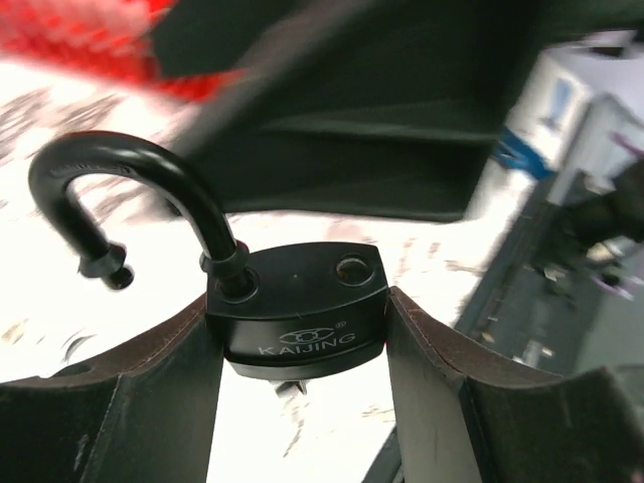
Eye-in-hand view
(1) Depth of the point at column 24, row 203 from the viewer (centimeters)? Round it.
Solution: 29 cm
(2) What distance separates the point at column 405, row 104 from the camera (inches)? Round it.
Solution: 3 in
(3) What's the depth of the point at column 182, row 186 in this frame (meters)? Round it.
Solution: 0.09 m
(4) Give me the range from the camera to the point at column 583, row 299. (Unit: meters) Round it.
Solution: 0.49 m
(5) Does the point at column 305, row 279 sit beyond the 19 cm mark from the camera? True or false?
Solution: False
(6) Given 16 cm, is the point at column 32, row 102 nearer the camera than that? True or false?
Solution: False
